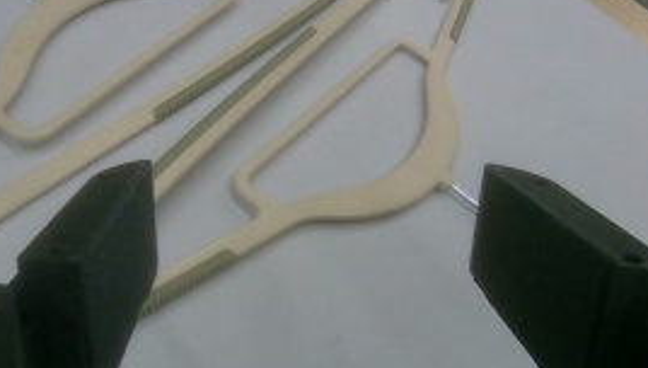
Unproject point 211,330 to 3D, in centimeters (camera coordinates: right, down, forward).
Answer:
(-4.1, 5.3, 19.0)

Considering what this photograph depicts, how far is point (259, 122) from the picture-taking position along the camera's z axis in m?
0.252

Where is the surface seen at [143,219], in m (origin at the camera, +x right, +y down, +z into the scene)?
(-0.032, 0.006, 0.090)

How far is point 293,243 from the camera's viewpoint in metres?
0.220

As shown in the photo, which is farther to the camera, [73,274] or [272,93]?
[272,93]

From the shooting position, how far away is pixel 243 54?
0.273m

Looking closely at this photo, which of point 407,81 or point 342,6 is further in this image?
point 342,6

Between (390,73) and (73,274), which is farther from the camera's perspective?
(390,73)

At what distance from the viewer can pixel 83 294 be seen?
6.5 cm

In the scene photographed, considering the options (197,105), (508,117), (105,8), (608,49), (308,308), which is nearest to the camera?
(308,308)

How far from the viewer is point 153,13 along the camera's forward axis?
0.274 m

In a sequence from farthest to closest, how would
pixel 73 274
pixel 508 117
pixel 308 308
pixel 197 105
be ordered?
pixel 508 117, pixel 197 105, pixel 308 308, pixel 73 274

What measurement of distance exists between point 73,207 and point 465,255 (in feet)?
0.633

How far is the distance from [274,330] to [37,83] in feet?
0.509

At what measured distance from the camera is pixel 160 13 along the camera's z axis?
27.6 centimetres

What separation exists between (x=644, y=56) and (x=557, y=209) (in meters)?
0.359

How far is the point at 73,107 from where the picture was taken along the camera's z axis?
0.224m

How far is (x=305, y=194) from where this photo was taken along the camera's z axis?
9.27 inches

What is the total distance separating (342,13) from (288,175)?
129mm

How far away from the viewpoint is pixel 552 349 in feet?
0.270

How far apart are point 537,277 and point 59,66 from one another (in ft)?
0.758

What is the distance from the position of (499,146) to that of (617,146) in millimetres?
78

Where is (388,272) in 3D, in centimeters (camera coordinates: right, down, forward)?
(2.6, 3.7, 22.5)
